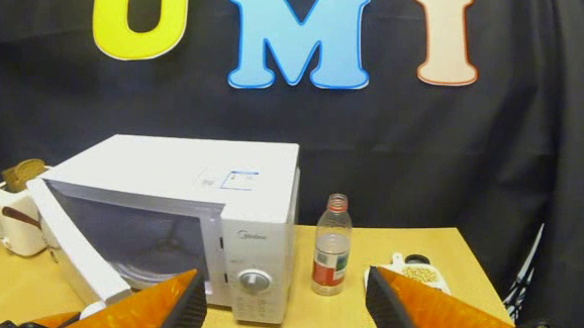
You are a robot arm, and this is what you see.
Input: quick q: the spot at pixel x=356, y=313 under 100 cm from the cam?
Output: Yes.
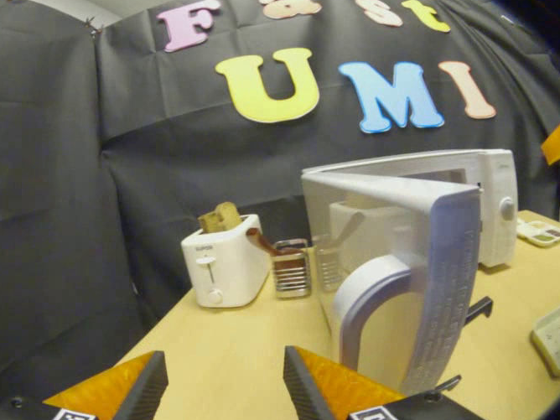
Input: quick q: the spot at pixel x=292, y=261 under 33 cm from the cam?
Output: No.
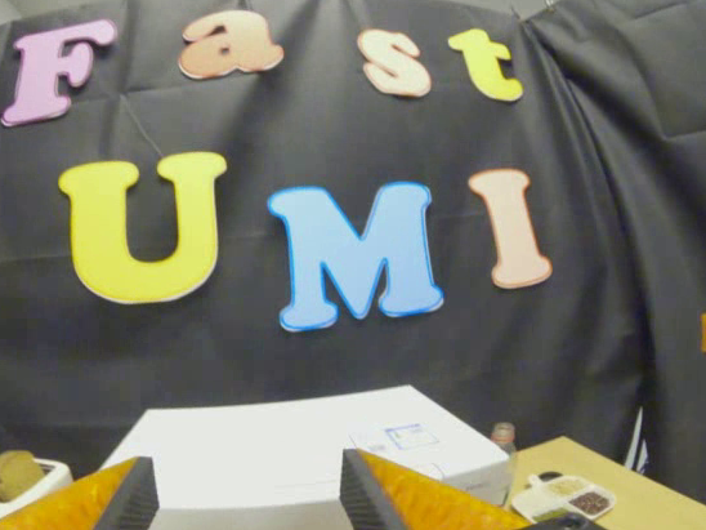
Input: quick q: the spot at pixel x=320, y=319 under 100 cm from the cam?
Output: Yes.
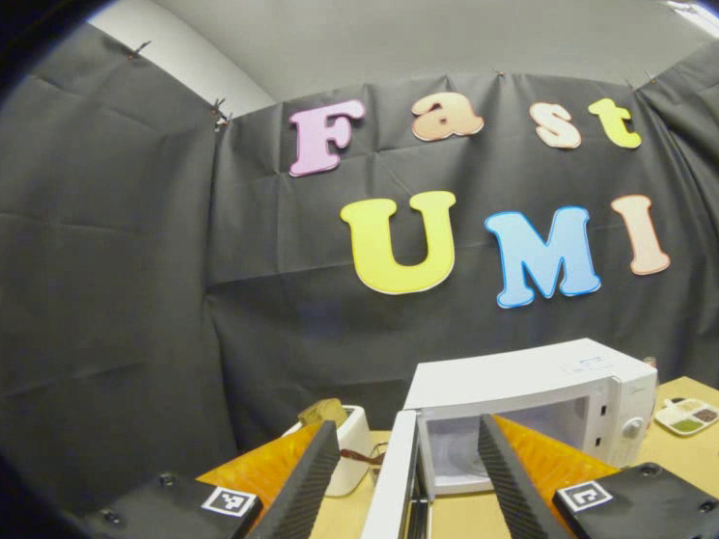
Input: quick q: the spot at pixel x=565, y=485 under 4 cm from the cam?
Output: No.
